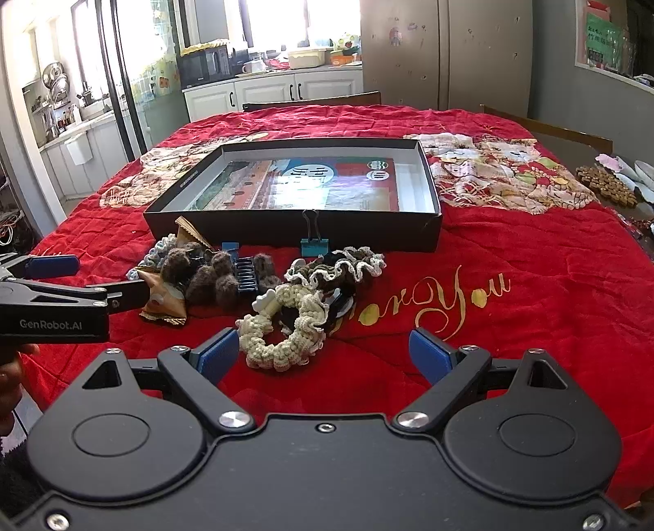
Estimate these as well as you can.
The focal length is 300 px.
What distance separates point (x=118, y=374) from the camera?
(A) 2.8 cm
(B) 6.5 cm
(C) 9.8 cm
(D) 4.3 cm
(B) 6.5 cm
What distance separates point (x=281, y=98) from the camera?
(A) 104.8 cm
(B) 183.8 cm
(B) 183.8 cm
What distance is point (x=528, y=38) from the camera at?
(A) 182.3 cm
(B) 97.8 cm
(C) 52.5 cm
(B) 97.8 cm
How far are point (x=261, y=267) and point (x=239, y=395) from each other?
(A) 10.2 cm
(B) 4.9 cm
(A) 10.2 cm
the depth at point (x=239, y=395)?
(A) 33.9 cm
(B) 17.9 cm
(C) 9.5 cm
(B) 17.9 cm
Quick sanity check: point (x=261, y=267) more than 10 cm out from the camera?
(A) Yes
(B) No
(A) Yes
